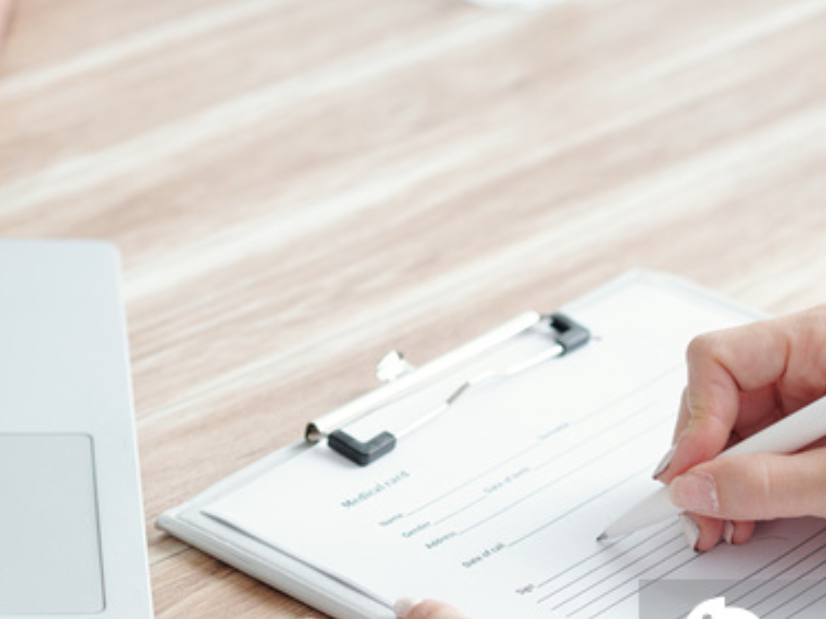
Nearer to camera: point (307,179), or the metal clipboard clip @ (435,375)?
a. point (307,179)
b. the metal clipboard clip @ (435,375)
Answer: b
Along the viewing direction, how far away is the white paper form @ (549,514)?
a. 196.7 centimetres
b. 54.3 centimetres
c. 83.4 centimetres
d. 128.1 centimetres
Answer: c
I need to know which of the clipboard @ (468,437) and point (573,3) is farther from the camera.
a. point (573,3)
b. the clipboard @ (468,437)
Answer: a
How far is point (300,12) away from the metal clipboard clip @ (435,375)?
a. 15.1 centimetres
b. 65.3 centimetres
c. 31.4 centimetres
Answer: c
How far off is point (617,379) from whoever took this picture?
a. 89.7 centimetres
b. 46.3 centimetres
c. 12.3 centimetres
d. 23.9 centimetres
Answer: a
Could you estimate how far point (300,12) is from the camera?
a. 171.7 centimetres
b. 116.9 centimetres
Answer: b
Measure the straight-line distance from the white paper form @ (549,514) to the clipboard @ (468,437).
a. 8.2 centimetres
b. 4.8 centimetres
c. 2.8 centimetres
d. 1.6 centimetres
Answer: b
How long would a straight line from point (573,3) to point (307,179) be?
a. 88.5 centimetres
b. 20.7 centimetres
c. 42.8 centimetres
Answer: b
